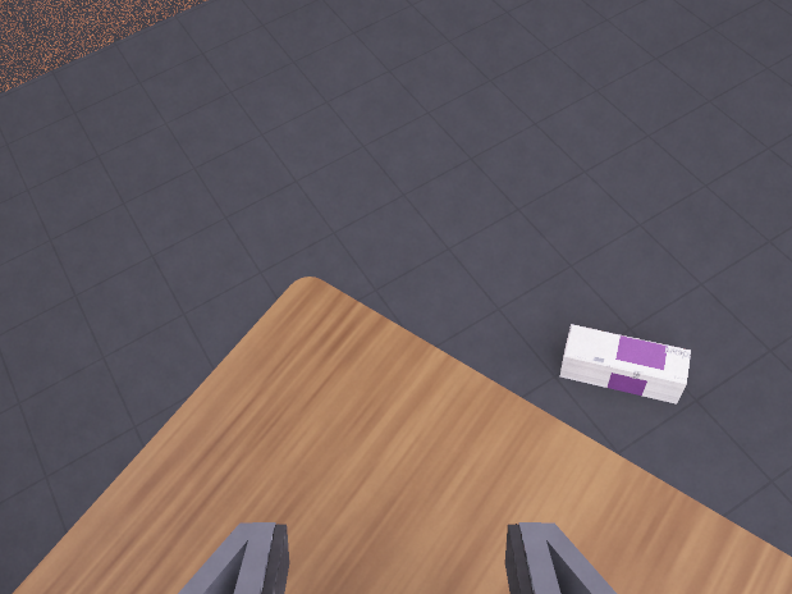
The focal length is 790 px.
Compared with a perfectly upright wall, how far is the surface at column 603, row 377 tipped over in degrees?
approximately 0°
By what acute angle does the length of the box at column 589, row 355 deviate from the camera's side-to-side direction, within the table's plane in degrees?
approximately 18°
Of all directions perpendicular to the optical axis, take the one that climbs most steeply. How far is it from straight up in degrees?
approximately 58°
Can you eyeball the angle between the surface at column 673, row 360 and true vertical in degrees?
approximately 90°
